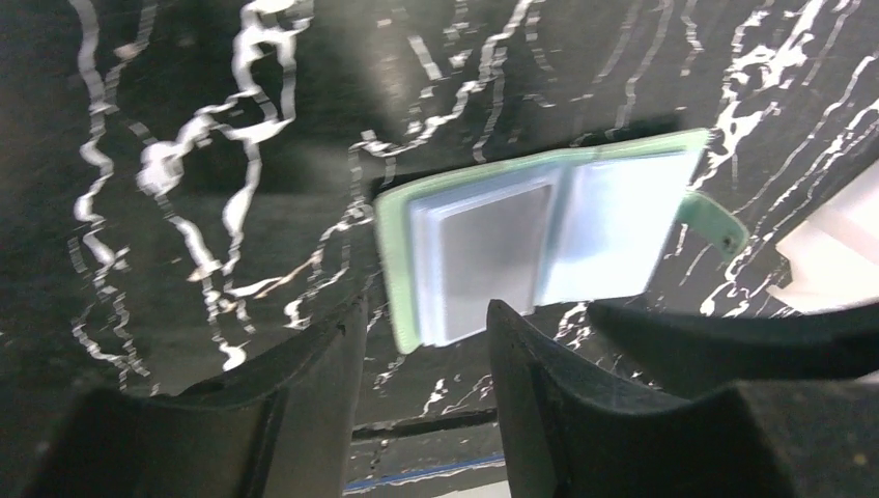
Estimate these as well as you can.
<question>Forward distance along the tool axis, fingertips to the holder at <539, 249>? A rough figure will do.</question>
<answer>0.06 m.</answer>
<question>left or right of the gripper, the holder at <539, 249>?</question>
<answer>Right, as far as I can tell.</answer>
